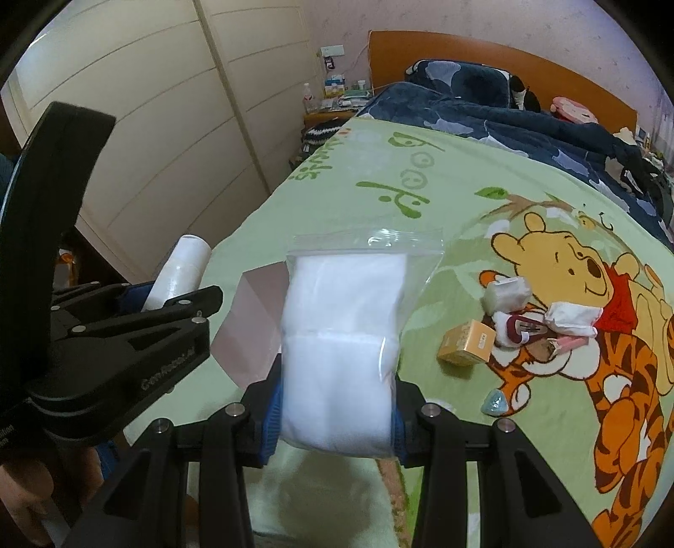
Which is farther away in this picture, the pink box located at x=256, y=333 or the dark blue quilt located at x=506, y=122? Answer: The dark blue quilt.
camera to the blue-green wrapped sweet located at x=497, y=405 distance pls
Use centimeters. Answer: 29.2 cm.
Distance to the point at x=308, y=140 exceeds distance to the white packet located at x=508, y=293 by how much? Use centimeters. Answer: 92.8 cm.
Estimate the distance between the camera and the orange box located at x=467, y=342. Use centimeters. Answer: 29.5 cm.
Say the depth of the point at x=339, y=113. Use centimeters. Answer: 130.0 cm.
